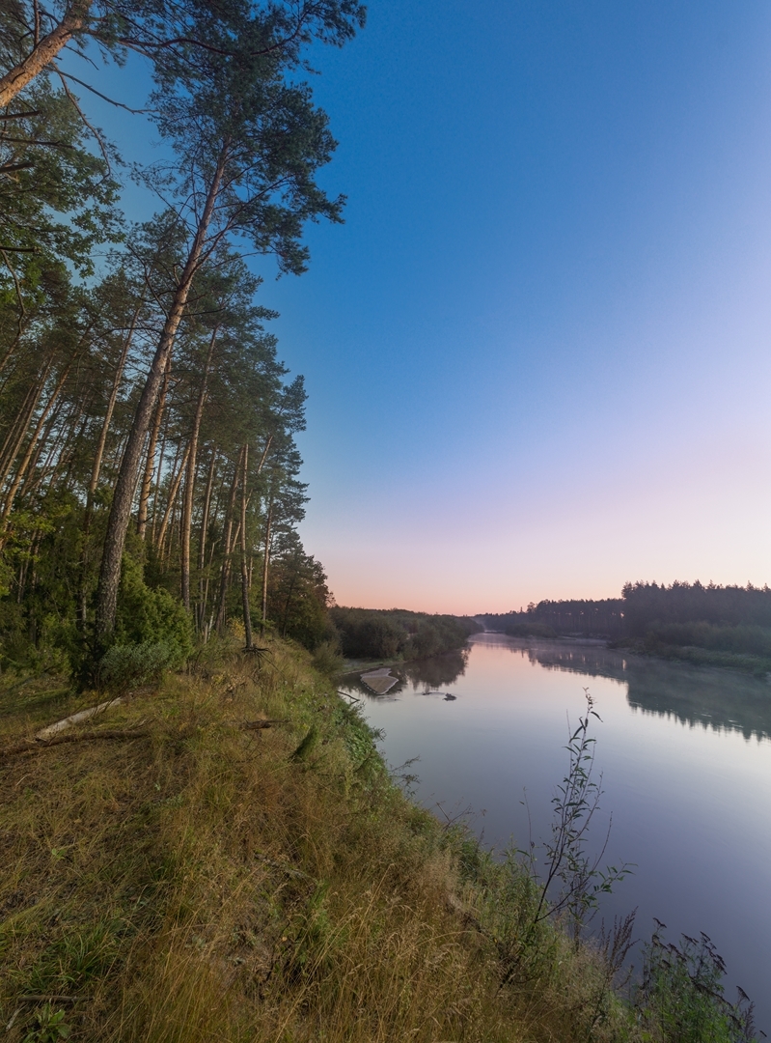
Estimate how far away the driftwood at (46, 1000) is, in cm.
197.0
